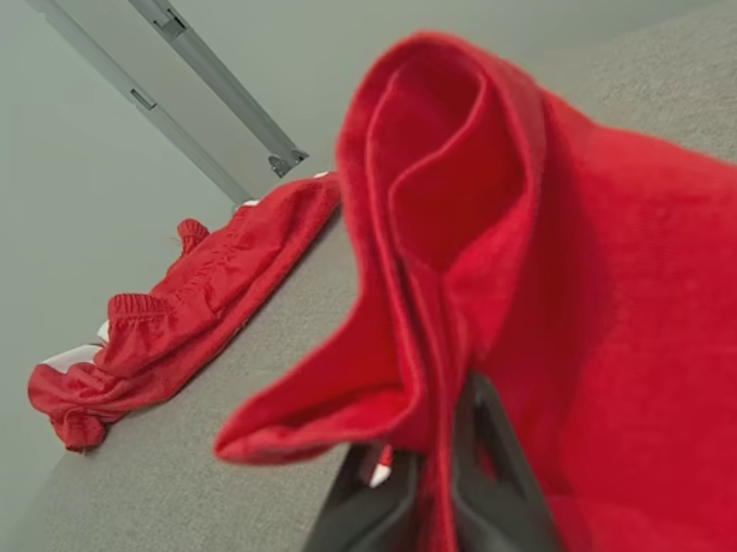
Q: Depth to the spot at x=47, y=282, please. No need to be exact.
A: 785 millimeters
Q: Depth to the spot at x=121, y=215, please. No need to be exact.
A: 827 millimeters
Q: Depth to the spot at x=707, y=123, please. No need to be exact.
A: 207 millimeters
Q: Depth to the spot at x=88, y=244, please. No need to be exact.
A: 807 millimeters
